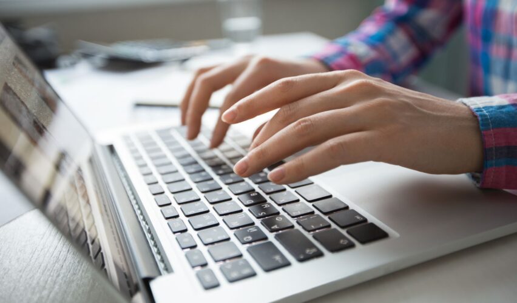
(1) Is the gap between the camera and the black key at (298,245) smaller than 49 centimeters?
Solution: yes
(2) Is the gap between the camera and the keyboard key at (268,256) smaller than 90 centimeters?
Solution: yes
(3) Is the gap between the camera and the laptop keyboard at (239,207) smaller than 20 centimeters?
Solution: no
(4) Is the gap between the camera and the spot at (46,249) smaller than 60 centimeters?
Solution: yes
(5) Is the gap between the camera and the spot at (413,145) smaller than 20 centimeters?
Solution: no
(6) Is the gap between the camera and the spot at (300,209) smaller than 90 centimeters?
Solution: yes
